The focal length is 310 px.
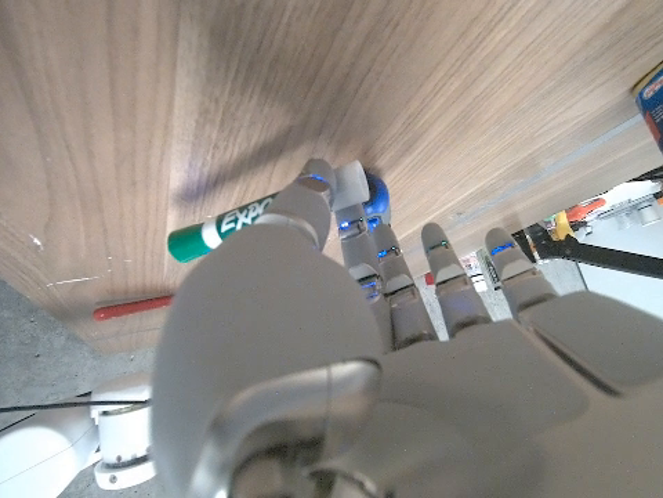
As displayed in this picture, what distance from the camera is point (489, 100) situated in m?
0.187

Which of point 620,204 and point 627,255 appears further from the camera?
point 620,204

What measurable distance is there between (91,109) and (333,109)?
0.103 metres

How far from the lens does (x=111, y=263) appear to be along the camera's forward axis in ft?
0.876

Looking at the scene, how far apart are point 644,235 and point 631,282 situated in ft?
0.848

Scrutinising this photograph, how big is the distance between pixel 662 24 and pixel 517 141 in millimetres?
93

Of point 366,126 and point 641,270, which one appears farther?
point 641,270

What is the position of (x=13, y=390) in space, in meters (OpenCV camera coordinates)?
(-0.647, 0.267, 0.647)

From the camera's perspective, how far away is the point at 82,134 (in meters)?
0.140

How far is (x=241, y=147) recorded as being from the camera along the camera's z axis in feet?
0.564

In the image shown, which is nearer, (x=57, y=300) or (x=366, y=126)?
(x=366, y=126)

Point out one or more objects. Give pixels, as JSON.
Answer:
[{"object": "green marker", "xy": [224, 230]}]

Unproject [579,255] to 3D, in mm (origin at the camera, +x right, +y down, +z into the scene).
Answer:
(658, 16, 778)

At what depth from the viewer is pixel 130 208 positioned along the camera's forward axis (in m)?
0.200

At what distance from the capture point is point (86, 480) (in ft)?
2.074

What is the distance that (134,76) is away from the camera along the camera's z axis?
0.398 ft

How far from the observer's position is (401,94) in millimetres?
164

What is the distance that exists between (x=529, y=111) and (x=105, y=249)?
1.059ft
